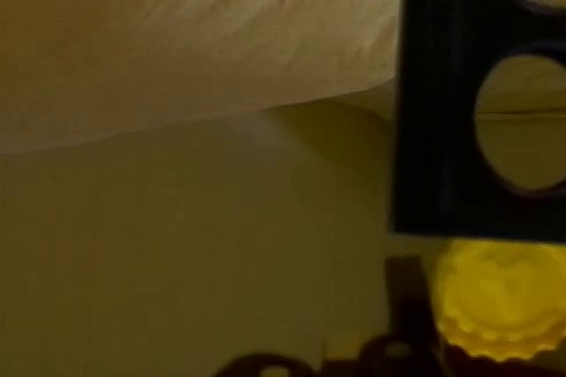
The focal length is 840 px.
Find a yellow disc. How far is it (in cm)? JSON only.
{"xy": [510, 288], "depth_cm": 15.3}
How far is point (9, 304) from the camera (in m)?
1.261
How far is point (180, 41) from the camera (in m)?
0.442
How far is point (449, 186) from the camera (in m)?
0.147
